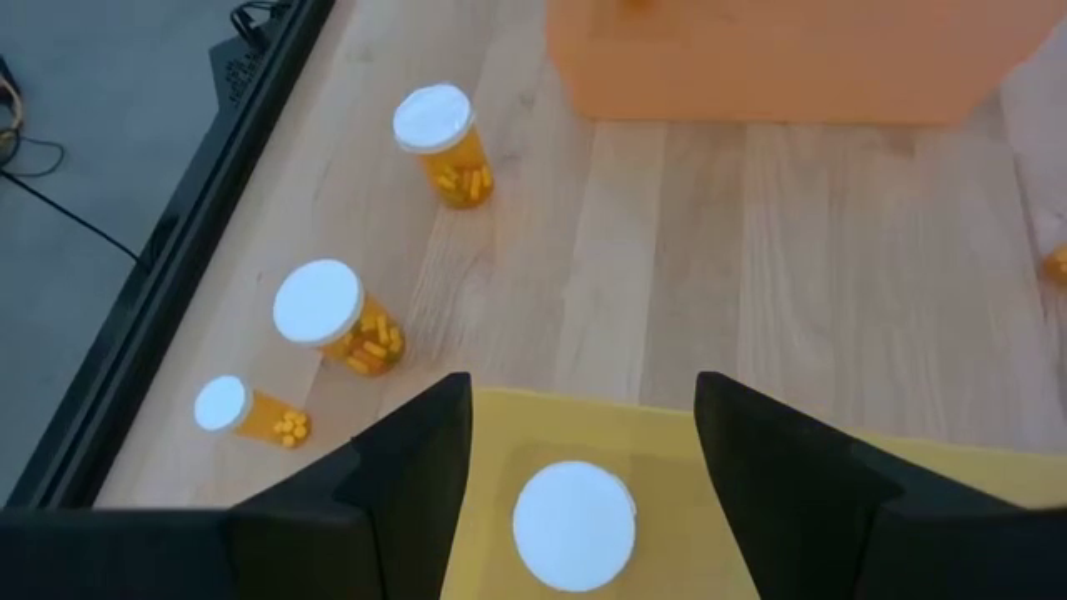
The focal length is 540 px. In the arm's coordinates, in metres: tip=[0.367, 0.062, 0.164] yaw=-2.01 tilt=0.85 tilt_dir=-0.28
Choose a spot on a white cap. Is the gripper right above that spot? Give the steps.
White cap: at (572, 524)
Going straight down, the gripper lands at: (615, 486)
Offset right in the picture: about -0.015 m
Offset up in the picture: about -0.013 m
Picture right, in the arm's axes = (cos(yaw), sin(yaw)) = (cos(-2.01), sin(-2.01)) = (-0.425, -0.905)
Picture up, in the arm's axes = (-sin(yaw), cos(yaw)) = (0.905, -0.425)
Move = offset right * picture right + offset up * picture up = -0.015 * (-0.425, -0.905) + (-0.013) * (0.905, -0.425) = (-0.005, 0.019) m
New position = tip + move = (0.367, 0.062) + (-0.005, 0.019) = (0.362, 0.081) m
Distance to move = sqrt((-0.005)^2 + 0.019^2) = 0.01965 m
Lined up (within 0.02 m)? 0.01965 < 0.02, so yes
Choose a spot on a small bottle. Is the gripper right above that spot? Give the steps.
Small bottle: at (330, 317)
Going straight down, the gripper lands at: (615, 486)
Offset right in the picture: about -0.127 m
Offset up in the picture: about 0.080 m
Picture right, in the arm's axes = (cos(yaw), sin(yaw)) = (cos(-2.01), sin(-2.01)) = (-0.425, -0.905)
Picture up, in the arm's axes = (-sin(yaw), cos(yaw)) = (0.905, -0.425)
Move = offset right * picture right + offset up * picture up = -0.127 * (-0.425, -0.905) + 0.080 * (0.905, -0.425) = (0.126, 0.081) m
New position = tip + move = (0.367, 0.062) + (0.126, 0.081) = (0.493, 0.143) m
Distance to move = sqrt(0.126^2 + 0.081^2) = 0.150 m
Lined up (within 0.02 m)? 0.150 >= 0.02, so no
